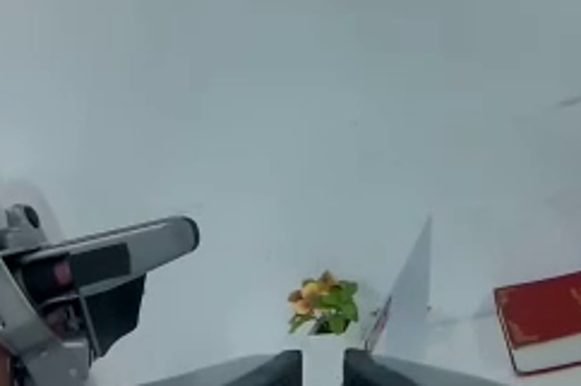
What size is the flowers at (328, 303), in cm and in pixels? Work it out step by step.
Actual size ≈ 10.9 cm
Endpoints: (289, 303), (358, 303)
Size in the image = 358 - 289 = 69 px
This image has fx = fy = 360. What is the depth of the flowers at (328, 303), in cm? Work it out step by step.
Distance from the camera = focal length · actual size / size in the image = 360 · 10.9 / 69 = 56.9 cm
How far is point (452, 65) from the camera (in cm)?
52.0
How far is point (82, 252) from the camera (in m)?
0.18
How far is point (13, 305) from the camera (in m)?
0.16
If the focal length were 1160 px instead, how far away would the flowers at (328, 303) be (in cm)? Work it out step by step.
Distance from the camera = focal length · actual size / size in the image = 1160 · 10.9 / 69 = 183.2 cm
